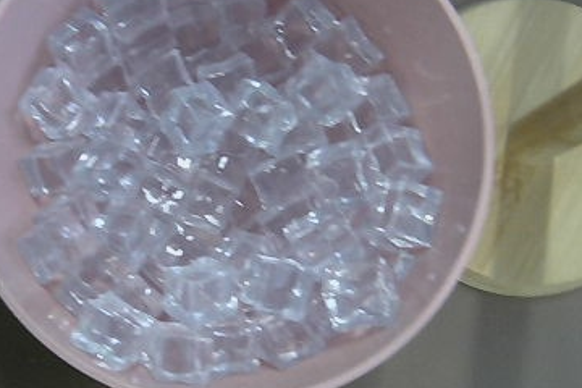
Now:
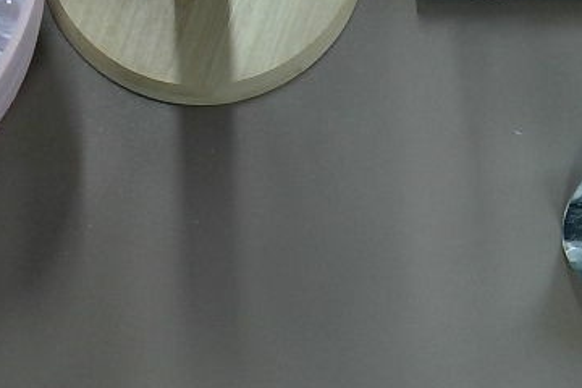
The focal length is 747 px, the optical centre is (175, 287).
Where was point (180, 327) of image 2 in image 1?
out of view
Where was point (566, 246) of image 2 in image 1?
out of view
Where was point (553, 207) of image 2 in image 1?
out of view
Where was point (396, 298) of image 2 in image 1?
out of view
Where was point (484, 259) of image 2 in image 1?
out of view
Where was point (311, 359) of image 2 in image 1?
out of view
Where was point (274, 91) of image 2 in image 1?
[569, 293]
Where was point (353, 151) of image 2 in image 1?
out of view
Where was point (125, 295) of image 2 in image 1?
out of view
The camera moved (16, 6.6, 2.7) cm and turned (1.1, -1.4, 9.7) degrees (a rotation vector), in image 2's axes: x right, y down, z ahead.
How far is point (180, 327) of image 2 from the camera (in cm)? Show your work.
Same point in image 1: out of view, so can't triangulate
Depth ≈ 33.5 cm
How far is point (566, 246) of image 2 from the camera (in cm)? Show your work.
Same point in image 1: out of view, so can't triangulate
Depth ≈ 33.3 cm
